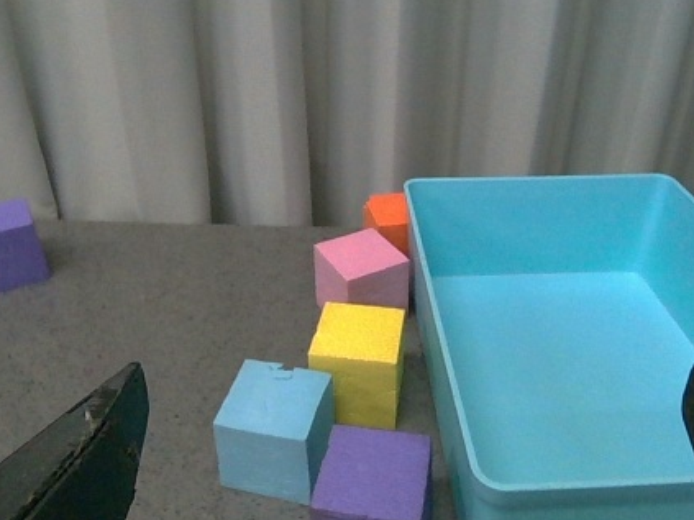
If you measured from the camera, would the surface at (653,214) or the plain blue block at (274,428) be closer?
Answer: plain blue block at (274,428)
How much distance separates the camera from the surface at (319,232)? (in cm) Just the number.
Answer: 69.7
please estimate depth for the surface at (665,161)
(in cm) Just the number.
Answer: 66.6
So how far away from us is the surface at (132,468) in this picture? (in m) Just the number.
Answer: 0.095
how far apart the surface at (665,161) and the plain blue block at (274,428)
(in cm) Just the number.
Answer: 50.4
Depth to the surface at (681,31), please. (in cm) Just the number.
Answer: 57.5
